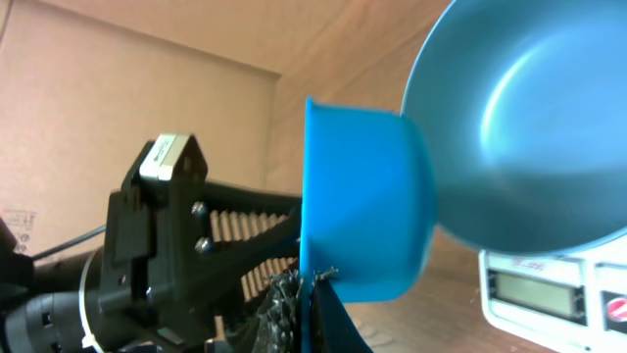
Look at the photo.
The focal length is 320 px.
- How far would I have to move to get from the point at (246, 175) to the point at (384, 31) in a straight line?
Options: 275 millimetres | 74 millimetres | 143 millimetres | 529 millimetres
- 529 millimetres
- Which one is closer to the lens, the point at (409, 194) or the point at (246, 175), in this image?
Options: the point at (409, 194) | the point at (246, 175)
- the point at (409, 194)
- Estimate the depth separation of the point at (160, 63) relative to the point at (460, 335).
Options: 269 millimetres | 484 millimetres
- 484 millimetres
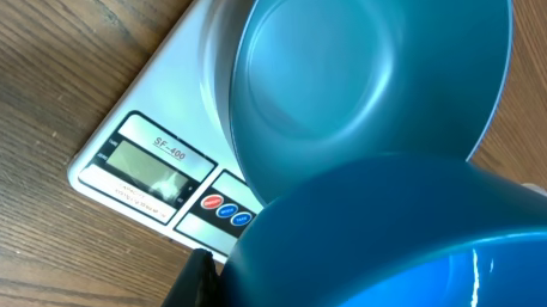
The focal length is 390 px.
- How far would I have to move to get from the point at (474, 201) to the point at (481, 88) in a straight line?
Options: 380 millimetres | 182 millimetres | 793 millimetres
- 182 millimetres
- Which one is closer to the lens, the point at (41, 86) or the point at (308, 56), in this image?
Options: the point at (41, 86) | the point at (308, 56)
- the point at (41, 86)
